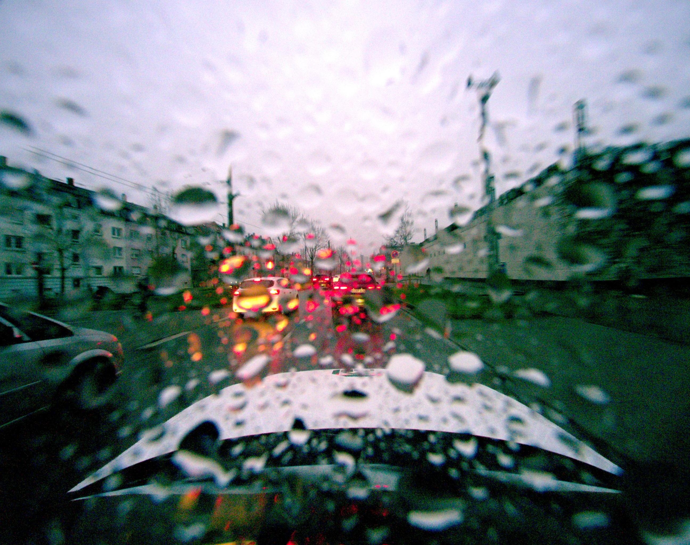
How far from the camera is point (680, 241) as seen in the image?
38.6ft

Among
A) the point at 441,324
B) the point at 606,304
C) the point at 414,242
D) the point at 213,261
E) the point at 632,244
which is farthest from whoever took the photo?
the point at 414,242

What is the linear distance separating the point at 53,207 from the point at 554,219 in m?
53.0

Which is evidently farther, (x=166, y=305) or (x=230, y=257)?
(x=230, y=257)

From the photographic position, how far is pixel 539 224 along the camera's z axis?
49.4 feet

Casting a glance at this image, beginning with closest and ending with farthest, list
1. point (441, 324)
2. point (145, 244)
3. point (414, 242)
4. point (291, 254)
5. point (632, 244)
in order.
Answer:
point (441, 324)
point (632, 244)
point (414, 242)
point (145, 244)
point (291, 254)

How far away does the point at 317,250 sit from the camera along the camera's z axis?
37578 millimetres

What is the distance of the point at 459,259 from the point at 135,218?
52829 millimetres

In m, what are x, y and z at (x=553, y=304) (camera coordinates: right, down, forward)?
(6.77, 1.10, 8.61)

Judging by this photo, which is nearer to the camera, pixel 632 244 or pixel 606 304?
pixel 606 304

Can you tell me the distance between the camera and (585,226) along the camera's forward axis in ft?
39.6

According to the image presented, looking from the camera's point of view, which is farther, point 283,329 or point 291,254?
point 291,254

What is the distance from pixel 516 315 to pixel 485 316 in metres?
0.76

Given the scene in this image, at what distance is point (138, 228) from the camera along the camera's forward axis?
4534 centimetres

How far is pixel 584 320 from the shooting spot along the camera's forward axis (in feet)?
20.0

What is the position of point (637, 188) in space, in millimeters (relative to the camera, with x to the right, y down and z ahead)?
(13333, -3752, 11955)

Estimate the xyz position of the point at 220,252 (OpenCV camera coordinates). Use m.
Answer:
(-8.68, -1.21, 17.36)

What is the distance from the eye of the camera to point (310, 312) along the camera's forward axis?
8.41m

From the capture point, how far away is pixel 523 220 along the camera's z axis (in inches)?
652

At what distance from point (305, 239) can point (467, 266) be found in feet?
62.3

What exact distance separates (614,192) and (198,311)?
20.1 m

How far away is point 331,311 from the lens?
838 cm

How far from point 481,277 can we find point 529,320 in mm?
18199
